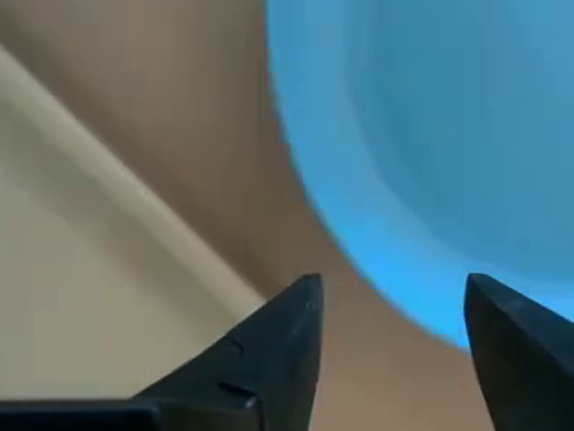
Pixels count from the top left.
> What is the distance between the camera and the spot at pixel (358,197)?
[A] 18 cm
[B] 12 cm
[A] 18 cm
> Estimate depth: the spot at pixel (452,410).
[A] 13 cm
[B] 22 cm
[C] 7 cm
[B] 22 cm
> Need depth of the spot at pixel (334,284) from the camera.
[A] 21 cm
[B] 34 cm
[A] 21 cm
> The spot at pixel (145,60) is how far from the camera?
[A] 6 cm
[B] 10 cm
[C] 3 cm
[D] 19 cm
[D] 19 cm
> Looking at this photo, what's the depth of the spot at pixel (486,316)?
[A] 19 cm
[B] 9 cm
[B] 9 cm
